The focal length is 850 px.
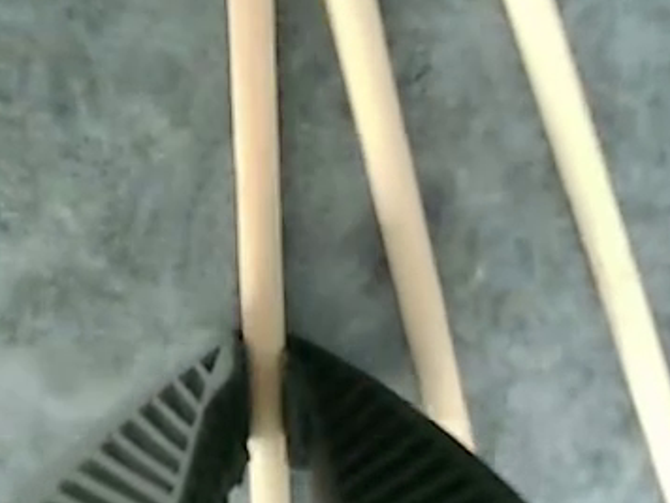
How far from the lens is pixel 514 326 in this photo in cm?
12.2

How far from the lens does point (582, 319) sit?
122 millimetres

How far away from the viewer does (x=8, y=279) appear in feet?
0.376

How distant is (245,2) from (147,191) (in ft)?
0.089

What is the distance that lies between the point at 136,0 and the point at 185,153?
1.9 centimetres

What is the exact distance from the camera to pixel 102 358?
119mm

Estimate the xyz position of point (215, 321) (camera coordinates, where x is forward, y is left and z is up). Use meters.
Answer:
(0.118, 0.017, -0.010)

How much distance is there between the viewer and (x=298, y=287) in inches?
4.71

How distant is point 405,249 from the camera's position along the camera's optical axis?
0.383 feet

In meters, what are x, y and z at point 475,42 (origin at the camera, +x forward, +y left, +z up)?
(0.109, -0.018, 0.027)

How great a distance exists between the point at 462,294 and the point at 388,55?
0.035 metres

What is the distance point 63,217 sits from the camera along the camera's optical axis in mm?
112

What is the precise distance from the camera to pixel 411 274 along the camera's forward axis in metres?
0.118

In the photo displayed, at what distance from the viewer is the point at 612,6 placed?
0.107 m

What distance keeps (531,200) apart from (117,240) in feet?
0.183

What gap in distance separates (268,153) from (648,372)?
63mm

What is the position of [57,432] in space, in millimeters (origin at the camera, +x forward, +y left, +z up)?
(123, 40, -26)

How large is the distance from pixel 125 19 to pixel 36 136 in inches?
0.74
